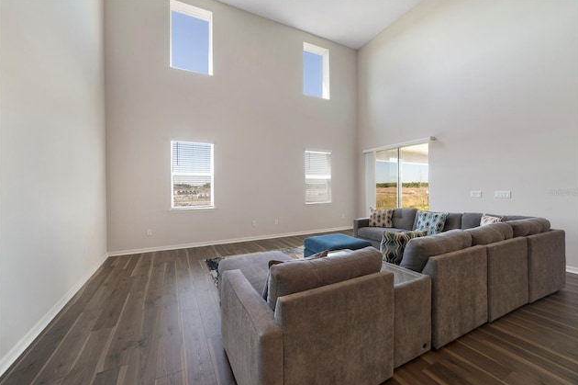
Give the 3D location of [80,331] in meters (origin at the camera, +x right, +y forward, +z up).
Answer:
(-1.87, 2.05, -1.24)

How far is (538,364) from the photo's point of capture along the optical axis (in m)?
1.63

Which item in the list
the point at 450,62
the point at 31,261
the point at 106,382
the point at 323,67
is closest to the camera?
the point at 106,382

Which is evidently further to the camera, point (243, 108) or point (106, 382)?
point (243, 108)

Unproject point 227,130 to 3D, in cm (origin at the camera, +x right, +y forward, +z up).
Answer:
(-141, 520, 142)

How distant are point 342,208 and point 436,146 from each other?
2844 mm

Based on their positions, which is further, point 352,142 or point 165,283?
point 352,142

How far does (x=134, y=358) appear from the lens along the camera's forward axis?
171cm

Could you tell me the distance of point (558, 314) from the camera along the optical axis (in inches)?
88.6

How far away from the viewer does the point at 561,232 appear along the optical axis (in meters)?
2.67

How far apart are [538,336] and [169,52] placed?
6691mm

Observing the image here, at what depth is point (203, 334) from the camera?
2.02m

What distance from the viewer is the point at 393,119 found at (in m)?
5.99

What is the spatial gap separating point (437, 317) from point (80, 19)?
5320mm

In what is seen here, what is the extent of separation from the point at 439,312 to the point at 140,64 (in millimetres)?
5933

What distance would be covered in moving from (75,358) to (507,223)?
4100mm

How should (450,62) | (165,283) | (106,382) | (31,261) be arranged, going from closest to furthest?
1. (106,382)
2. (31,261)
3. (165,283)
4. (450,62)

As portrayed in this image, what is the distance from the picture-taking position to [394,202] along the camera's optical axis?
6133 mm

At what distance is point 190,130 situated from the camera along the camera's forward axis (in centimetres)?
485

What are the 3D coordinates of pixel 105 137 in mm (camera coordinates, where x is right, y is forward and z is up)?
(-3362, 4200, 1013)

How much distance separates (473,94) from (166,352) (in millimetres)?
6061

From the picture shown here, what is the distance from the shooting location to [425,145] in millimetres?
5342

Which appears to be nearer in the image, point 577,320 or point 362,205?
point 577,320
